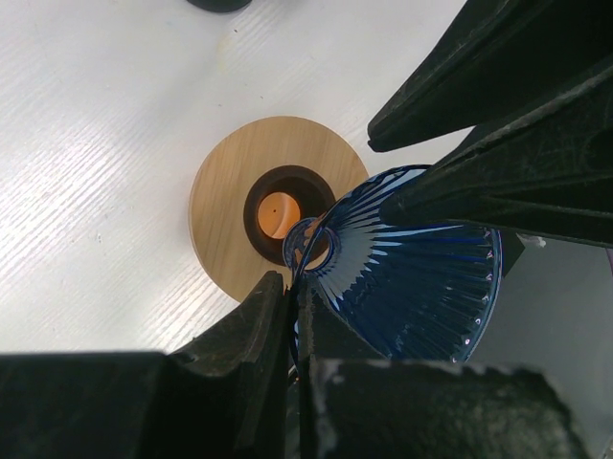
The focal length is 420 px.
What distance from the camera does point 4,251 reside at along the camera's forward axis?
1.025 feet

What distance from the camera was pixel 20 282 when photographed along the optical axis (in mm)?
318

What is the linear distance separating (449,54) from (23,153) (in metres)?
0.323

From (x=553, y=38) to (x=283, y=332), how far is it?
102 millimetres

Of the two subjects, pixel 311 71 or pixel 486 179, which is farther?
pixel 311 71

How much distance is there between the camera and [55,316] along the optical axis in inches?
12.93

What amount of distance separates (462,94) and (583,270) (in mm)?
588

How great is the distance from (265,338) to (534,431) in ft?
0.206

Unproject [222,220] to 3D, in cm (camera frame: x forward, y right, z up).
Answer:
(23.5, -4.7, 0.5)

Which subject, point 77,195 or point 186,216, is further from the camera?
point 186,216

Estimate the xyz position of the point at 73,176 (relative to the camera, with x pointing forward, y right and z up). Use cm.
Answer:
(32.8, -18.5, 4.2)

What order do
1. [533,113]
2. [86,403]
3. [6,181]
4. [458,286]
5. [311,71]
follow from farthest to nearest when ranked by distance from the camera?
[311,71], [6,181], [458,286], [533,113], [86,403]

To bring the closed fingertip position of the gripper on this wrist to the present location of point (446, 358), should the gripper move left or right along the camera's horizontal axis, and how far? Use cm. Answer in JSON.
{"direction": "right", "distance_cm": 6.2}

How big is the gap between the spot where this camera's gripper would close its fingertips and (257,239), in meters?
0.098

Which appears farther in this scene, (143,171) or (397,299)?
(143,171)

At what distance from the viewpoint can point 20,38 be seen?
1.014 feet

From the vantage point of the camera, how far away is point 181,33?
354 mm

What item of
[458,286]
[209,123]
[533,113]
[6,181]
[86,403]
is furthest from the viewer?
[209,123]

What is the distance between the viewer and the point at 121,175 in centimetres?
34.2

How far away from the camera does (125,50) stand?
338 millimetres

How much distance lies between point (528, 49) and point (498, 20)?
0.041 feet

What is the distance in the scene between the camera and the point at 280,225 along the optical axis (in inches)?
10.68

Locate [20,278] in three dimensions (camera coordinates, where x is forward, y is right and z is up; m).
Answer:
(0.318, -0.221, -0.038)

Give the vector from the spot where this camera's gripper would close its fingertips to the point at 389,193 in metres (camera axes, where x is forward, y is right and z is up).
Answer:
(0.003, 0.034, 0.031)

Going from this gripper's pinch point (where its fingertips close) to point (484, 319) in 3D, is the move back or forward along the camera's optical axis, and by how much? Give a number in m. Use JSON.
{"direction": "forward", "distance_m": 0.020}

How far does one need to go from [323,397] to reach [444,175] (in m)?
0.100

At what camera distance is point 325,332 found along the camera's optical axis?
90mm
